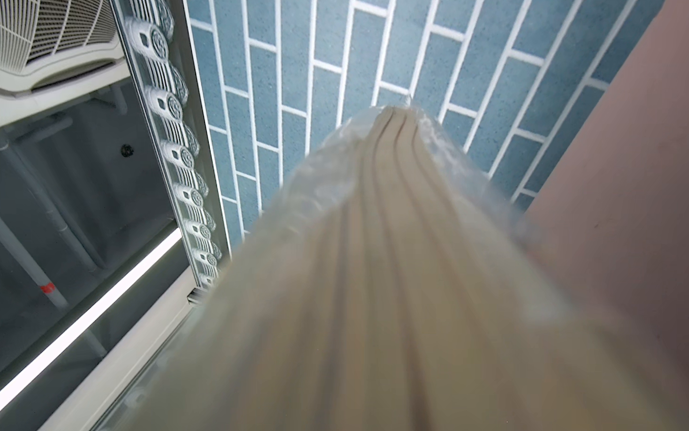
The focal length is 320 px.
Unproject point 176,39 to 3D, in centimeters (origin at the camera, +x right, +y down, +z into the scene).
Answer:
(-20.9, -20.3, 44.6)

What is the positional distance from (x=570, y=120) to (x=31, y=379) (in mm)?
2215

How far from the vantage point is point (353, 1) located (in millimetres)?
353

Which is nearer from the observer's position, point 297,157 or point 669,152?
point 669,152

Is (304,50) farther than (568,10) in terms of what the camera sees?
Yes

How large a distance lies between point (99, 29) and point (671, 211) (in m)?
1.858

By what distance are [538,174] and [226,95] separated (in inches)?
16.46

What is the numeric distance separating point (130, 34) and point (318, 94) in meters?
0.259

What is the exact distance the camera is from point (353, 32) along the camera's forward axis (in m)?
0.368

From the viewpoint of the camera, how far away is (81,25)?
138.7 cm

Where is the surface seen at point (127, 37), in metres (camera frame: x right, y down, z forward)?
(-0.279, -0.213, 0.467)

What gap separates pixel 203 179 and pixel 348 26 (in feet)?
1.149

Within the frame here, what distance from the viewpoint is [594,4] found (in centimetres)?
28.6

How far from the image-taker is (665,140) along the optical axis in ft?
0.450

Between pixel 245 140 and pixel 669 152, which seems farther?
pixel 245 140

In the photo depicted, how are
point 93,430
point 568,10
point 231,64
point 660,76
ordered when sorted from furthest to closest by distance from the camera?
point 93,430, point 231,64, point 568,10, point 660,76

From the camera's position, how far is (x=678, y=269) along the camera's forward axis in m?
0.104

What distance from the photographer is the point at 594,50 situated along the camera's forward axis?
0.987 ft

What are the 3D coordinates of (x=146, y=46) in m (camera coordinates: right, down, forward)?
(-0.256, -0.203, 0.465)

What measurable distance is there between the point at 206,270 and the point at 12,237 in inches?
53.01

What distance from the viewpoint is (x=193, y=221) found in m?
0.652

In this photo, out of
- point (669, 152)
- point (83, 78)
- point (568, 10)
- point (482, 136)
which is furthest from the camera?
point (83, 78)

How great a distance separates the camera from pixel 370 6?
0.349 m
